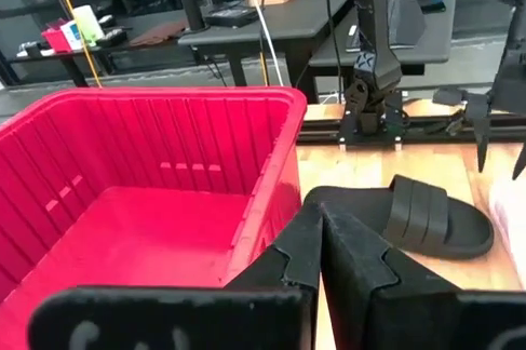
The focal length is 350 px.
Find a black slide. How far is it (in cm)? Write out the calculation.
Pixel: (429, 224)
Edge pixels: (321, 187), (493, 241)
Size in the image = sqrt((493 - 321)**2 + (241 - 187)**2) = 180 px
Real size ~ 25.2 cm
Distance from the camera = focal length * real size / size in the image = 350 * 25.2 / 180 = 49.0 cm
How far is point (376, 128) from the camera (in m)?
0.689
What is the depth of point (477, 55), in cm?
301.7
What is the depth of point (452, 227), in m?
0.477
